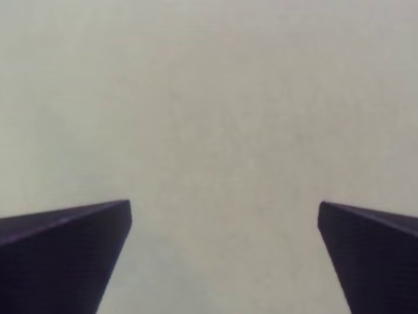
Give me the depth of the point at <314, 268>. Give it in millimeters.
322 millimeters
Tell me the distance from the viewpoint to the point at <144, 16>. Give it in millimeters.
290 millimeters
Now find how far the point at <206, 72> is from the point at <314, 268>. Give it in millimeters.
236 millimeters
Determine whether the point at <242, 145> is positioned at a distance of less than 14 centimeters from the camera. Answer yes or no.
No
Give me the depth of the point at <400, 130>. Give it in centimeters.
33.1 centimeters
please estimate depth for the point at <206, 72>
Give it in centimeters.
30.0 centimeters
